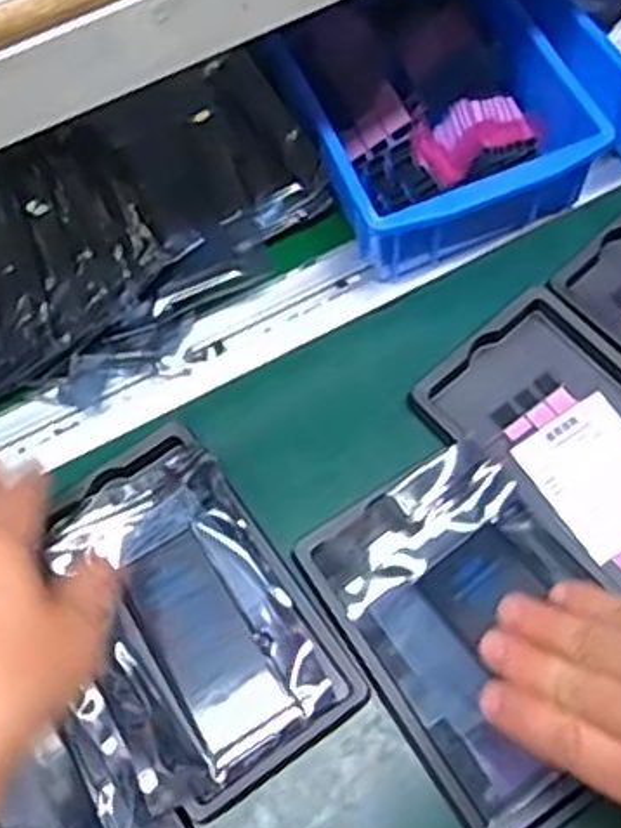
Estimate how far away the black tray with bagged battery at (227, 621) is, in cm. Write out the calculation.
Edges: (88, 480), (285, 765)
True span ~ 15.8 cm
Span in the image = sqrt((285 - 88)**2 + (765 - 480)**2) = 346 px
Focal length ~ 980 px
Distance from the camera = focal length * true span / span in the image = 980 * 15.8 / 346 = 44.8 cm
